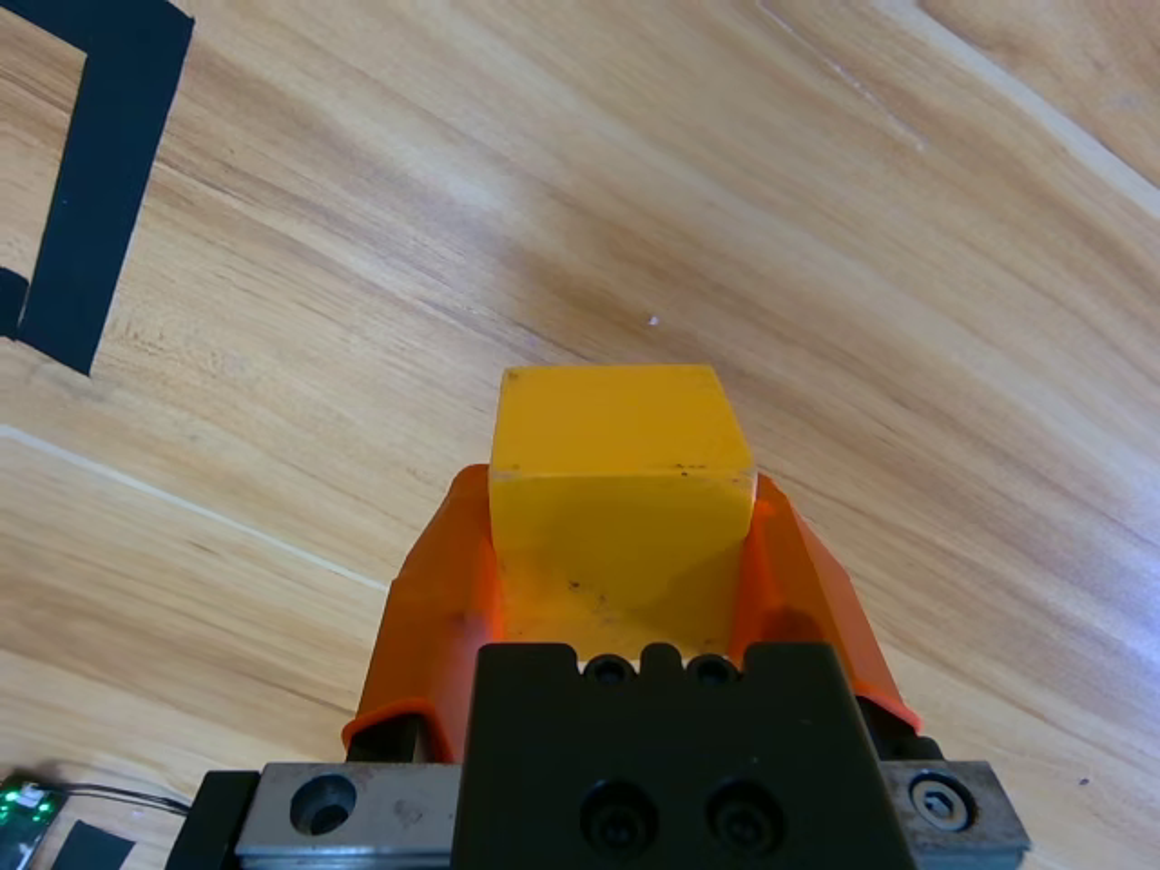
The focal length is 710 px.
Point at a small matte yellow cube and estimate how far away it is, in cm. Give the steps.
Pixel: (622, 463)
Endpoints: (492, 512), (751, 512)
Span in pixels = 751 − 492 = 259 px
Actual span ≈ 4.1 cm
Depth = focal length × actual span / span in pixels = 710 × 4.1 / 259 = 11.2 cm
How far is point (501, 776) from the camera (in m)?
0.07
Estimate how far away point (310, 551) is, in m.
0.23
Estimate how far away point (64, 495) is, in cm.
22.0
